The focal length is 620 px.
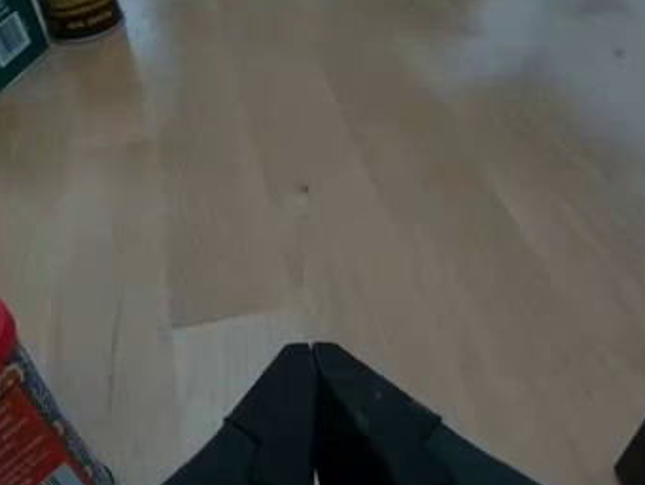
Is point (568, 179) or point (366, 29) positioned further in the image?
point (366, 29)

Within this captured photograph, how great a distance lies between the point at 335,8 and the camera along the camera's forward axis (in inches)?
14.70

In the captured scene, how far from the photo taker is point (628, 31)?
33.8 cm

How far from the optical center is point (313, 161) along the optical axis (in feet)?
0.889

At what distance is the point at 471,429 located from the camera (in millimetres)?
182

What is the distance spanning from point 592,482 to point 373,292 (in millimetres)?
86

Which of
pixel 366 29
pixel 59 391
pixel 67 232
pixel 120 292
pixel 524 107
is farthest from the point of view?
pixel 366 29

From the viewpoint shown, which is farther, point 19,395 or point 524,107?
point 524,107

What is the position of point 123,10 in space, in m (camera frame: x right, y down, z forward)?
(-0.129, -0.150, 0.391)

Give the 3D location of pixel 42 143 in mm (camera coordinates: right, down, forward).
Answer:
(-137, -49, 290)

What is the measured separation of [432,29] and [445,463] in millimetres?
319

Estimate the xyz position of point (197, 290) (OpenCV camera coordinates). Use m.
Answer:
(-0.046, 0.018, 0.221)

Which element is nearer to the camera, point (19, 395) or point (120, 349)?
point (19, 395)

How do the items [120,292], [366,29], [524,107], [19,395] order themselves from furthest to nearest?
[366,29] > [524,107] > [120,292] > [19,395]

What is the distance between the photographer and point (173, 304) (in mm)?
217

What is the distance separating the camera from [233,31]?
359mm

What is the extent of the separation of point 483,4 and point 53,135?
0.249 metres

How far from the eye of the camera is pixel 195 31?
36.2 cm

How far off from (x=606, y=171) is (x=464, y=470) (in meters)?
0.226

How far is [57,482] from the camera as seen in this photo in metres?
0.129

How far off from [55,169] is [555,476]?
0.766 feet

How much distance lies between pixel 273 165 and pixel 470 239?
90 millimetres

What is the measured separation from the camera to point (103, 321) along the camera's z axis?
21.2 centimetres
